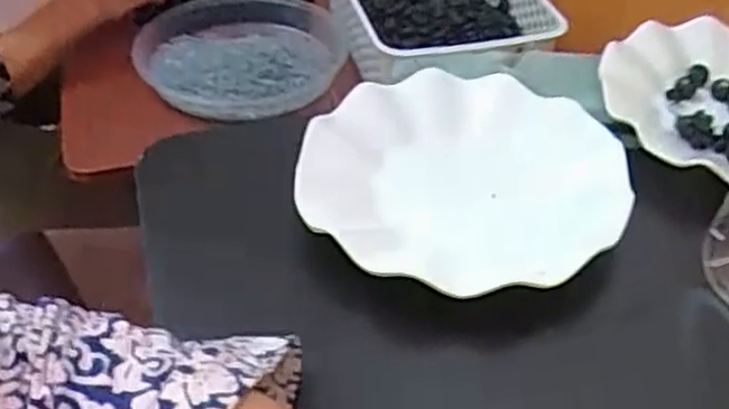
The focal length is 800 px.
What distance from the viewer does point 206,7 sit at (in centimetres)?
114.1

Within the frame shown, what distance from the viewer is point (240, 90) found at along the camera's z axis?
92.1cm

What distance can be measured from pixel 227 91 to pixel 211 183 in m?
0.462

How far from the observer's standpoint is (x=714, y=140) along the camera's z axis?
49.2cm

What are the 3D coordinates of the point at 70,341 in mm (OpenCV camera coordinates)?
(-111, 52, 316)

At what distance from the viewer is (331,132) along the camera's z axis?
1.605ft

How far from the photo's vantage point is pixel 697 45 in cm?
55.6

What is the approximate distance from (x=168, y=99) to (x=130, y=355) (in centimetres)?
66.3

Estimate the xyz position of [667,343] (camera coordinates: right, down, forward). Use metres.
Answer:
(0.169, 0.078, 0.435)

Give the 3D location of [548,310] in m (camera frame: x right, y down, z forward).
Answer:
(0.096, 0.055, 0.408)

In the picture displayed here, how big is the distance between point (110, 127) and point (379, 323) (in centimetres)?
60.9

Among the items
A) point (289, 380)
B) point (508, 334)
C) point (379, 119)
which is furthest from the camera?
point (379, 119)

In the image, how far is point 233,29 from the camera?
107.6 centimetres

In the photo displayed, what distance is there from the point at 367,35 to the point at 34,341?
0.664 metres

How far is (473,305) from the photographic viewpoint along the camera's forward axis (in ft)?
1.289

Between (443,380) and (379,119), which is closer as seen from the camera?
(443,380)

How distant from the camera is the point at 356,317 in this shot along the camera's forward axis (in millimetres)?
420

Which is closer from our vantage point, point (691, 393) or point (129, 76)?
point (691, 393)

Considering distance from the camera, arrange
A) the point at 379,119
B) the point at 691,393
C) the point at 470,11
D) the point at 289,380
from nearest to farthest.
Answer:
the point at 289,380 → the point at 691,393 → the point at 379,119 → the point at 470,11

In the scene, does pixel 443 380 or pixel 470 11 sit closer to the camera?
pixel 443 380

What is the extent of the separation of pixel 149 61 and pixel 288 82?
180mm

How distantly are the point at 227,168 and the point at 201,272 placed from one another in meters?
0.074

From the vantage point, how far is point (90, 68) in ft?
3.259
